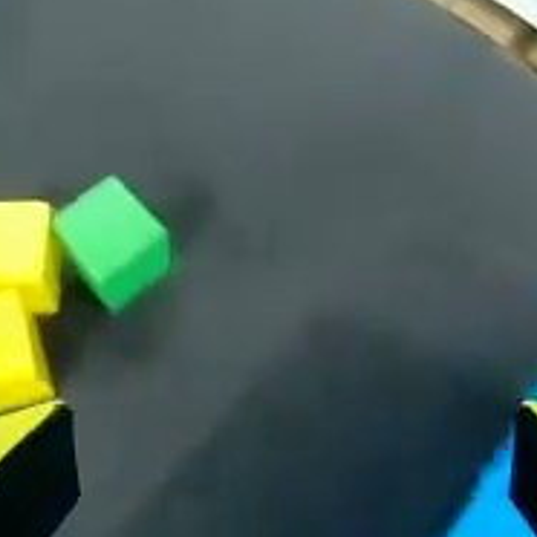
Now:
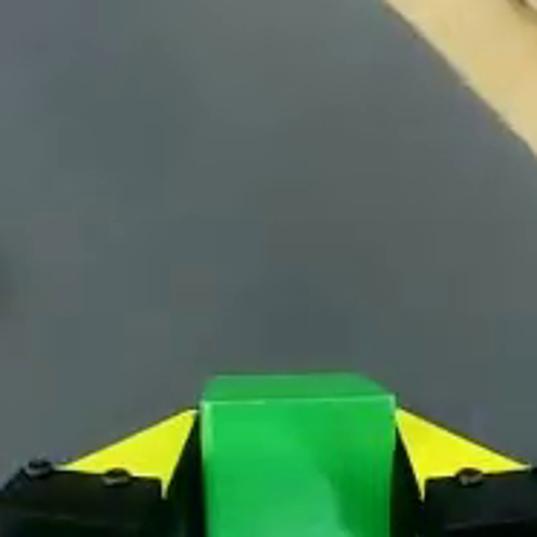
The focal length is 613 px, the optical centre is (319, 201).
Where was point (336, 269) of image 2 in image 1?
[434, 193]
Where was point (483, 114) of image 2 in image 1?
[515, 69]
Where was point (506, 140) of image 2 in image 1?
out of view
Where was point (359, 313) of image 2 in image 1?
[462, 225]
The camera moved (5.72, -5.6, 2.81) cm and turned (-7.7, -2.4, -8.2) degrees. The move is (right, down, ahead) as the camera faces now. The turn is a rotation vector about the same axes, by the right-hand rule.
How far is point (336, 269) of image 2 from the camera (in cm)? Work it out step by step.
Match in image 1: (434, 193)
Lens distortion: small
Without the rotation = (434, 193) rotated by (7.7, 2.4, 8.2) degrees = (468, 129)
Disparity in y = 129 − 269 = -140 px
Pixels from centre = 129 − 201 = -72 px
Depth = (focal length × move down − pixels from centre × move ahead) / disparity = (613 × (-5.6) − (-72) × 2.81) / (-140) = (-3432.8 − (-202.32)) / (-140) = -3230.48 / (-140) = 23.1 cm
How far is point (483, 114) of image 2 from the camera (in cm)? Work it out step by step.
Match in image 1: (515, 69)
Lens distortion: too large to triangulate
Estimated depth ≈ 27.2 cm
